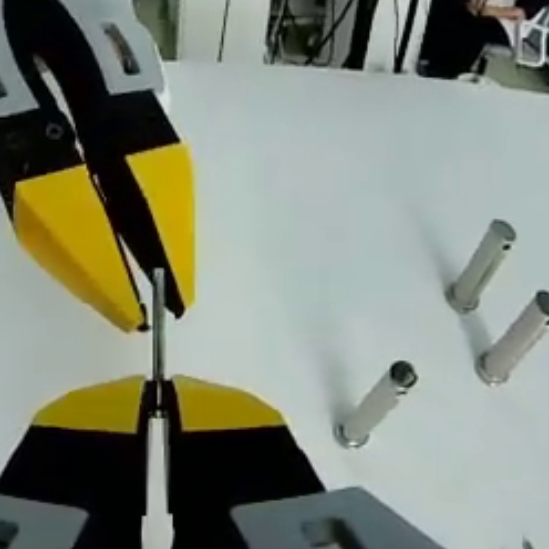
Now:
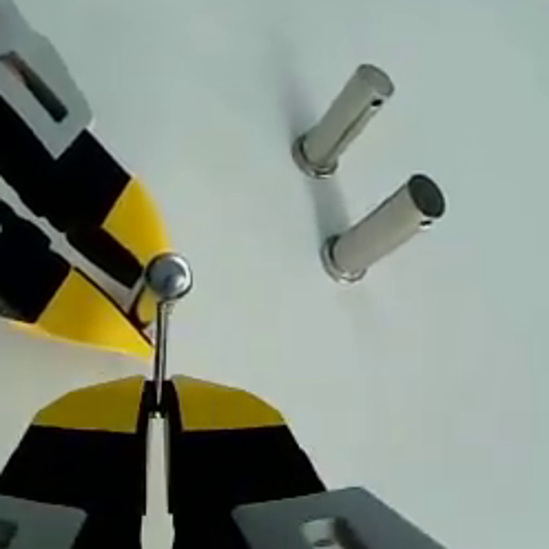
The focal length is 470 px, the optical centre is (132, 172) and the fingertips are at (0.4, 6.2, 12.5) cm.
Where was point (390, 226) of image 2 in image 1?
[524, 333]
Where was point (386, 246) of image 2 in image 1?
[522, 349]
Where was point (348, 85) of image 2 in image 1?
[484, 239]
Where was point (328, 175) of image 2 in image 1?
[474, 310]
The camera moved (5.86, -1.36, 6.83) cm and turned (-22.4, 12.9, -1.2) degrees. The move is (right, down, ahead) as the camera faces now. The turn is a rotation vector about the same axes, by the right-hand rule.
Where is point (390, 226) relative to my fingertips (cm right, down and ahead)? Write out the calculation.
Same point in image 1: (524, 333)
Lens distortion: too large to triangulate
Depth by eye: about 16.5 cm
Right of the camera: about 10.2 cm
Down from the camera: about 2.1 cm
From the fingertips = (right, down, depth) - fingertips = (10.2, 2.1, 16.5) - (0.4, 6.2, 12.5) = (9.8, -4.1, 4.0) cm
Would closing now pinch that exact spot? no
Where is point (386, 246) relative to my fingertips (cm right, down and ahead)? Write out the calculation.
Same point in image 1: (522, 349)
Lens distortion: too large to triangulate
Depth by eye: about 17.2 cm
Right of the camera: about 10.4 cm
Down from the camera: about 3.1 cm
From the fingertips = (right, down, depth) - fingertips = (10.4, 3.1, 17.2) - (0.4, 6.2, 12.5) = (10.0, -3.1, 4.7) cm
Would closing now pinch that exact spot? no
